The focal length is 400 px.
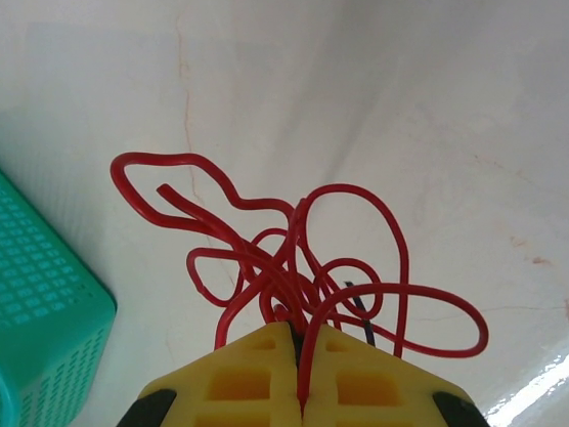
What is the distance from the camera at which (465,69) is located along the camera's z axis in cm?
15.9

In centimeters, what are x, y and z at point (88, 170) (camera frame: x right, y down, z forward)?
(-15.6, -3.4, 32.3)

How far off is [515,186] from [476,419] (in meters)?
0.131

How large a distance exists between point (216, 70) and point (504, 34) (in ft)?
0.481

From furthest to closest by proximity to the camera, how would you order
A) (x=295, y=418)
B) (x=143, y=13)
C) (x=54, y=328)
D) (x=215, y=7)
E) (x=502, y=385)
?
(x=54, y=328) → (x=143, y=13) → (x=215, y=7) → (x=502, y=385) → (x=295, y=418)

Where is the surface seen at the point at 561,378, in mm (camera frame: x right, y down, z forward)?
(122, 73, 173)

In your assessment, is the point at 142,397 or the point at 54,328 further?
the point at 54,328

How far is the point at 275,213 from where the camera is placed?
0.766 feet

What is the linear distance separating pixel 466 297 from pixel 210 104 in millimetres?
173

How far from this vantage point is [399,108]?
178 millimetres

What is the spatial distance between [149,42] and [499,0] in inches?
7.74

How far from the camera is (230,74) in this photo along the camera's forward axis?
0.731ft

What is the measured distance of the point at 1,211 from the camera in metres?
0.353

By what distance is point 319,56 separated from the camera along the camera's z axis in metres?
0.192

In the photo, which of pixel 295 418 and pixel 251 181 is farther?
pixel 251 181

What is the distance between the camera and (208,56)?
0.228m

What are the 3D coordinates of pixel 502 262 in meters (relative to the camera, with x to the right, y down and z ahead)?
(0.096, 0.022, 0.173)

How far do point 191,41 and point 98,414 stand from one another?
1.323ft

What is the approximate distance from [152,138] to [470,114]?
0.651ft

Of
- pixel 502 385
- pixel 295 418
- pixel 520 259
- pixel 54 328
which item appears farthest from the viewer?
pixel 54 328

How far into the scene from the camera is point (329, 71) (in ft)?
0.627

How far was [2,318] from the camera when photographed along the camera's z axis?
278 mm

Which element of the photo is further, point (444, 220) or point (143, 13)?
point (143, 13)
